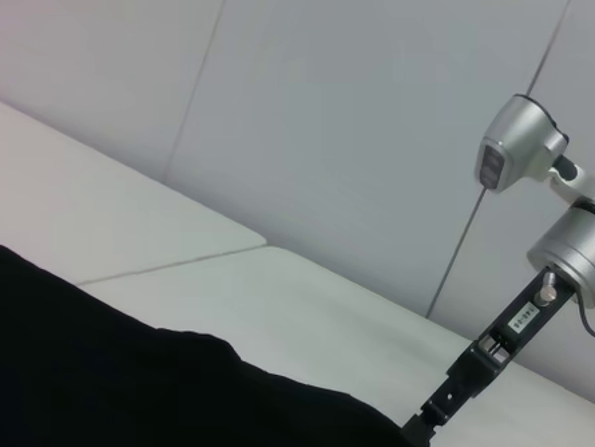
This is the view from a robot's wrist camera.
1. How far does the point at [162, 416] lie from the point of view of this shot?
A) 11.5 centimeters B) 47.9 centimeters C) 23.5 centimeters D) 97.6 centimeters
B
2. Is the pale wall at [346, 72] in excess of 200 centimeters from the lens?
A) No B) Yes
A
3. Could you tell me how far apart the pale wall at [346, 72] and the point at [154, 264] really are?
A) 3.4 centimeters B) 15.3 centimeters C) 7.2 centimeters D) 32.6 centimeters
D
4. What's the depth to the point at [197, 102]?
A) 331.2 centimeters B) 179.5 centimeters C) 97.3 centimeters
C
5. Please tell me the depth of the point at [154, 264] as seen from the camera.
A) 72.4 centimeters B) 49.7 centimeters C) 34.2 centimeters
A
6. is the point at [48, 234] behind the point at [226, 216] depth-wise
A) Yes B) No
B
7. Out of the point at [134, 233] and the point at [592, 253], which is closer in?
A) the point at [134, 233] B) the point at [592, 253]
B
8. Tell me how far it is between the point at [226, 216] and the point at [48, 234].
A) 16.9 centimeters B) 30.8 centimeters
B
